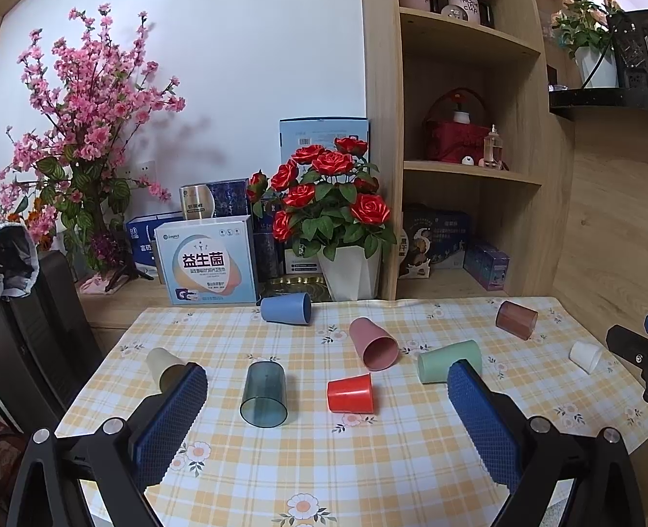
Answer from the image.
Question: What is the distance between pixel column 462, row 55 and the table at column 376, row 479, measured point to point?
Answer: 103.8cm

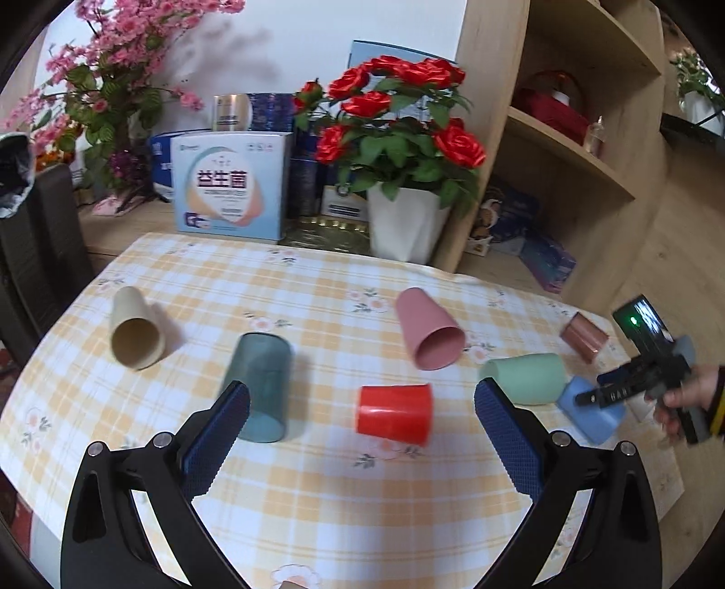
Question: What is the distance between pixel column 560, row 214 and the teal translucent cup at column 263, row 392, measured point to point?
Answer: 88.9cm

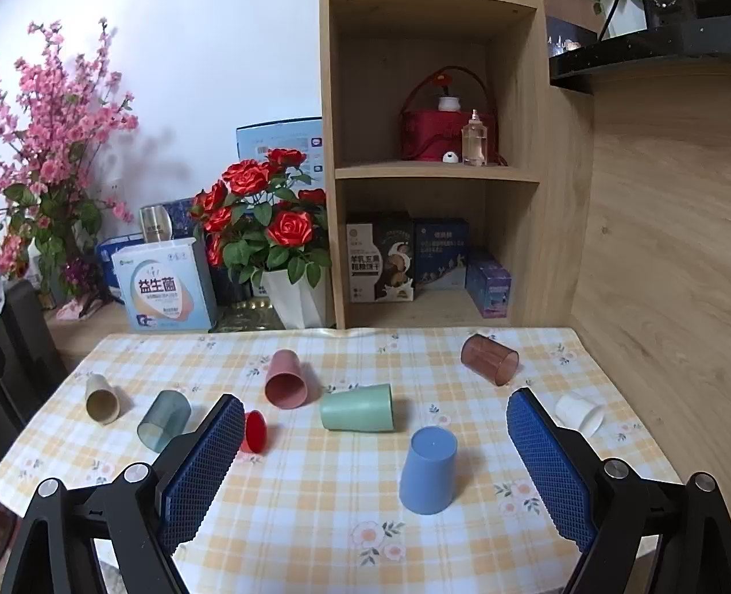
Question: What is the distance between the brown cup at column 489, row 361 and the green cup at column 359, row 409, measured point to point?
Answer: 25.1cm

